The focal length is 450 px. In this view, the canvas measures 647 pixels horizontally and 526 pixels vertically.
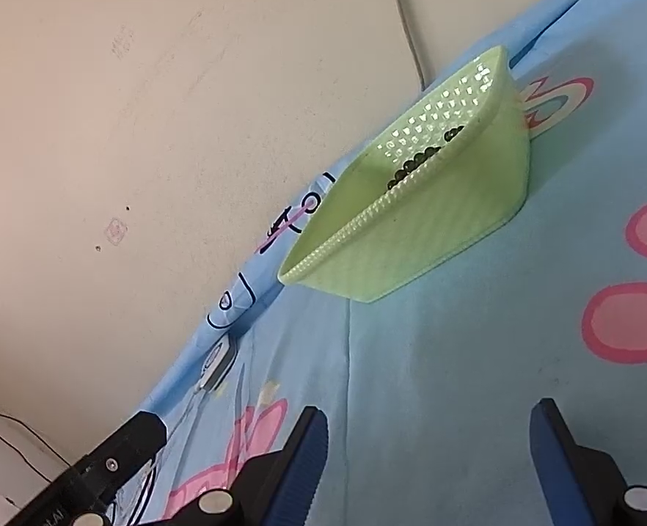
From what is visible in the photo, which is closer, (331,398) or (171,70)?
(331,398)

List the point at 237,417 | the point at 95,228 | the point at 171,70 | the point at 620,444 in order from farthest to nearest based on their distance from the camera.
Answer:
the point at 95,228
the point at 171,70
the point at 237,417
the point at 620,444

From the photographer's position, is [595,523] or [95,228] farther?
[95,228]

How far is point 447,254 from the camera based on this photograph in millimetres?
232

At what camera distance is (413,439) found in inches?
6.46

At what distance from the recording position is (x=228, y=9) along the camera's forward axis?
42.1cm

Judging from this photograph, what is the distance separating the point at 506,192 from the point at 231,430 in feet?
0.916

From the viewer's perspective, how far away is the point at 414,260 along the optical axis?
239mm

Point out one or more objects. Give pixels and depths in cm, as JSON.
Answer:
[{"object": "basket", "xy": [423, 236], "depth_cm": 22.3}]

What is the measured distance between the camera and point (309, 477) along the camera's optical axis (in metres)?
0.103

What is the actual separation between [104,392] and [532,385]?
2.329 ft

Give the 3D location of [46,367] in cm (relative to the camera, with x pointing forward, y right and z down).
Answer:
(65.4, -48.7, 15.9)

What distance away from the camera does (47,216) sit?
0.539 m

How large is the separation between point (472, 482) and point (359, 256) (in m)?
0.140

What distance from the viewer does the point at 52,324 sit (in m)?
0.615

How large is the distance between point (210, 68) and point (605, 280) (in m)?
0.446

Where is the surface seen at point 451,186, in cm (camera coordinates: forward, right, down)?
(19.5, 5.7, -3.5)

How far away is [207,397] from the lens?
0.481m
